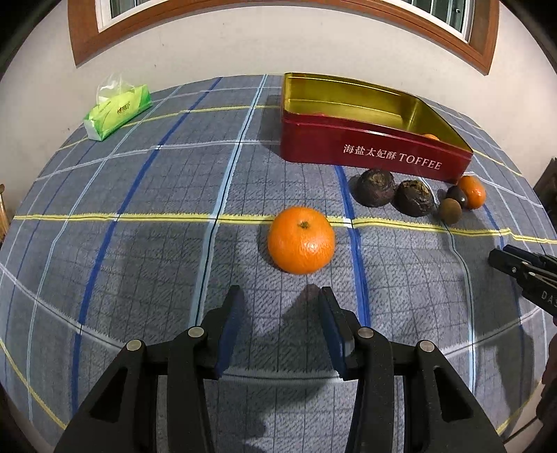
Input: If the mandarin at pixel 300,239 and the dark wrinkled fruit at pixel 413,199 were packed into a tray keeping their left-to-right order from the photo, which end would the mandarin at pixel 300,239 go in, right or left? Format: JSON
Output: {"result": "left"}
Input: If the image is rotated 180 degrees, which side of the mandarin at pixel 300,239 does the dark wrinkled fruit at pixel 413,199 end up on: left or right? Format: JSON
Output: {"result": "left"}
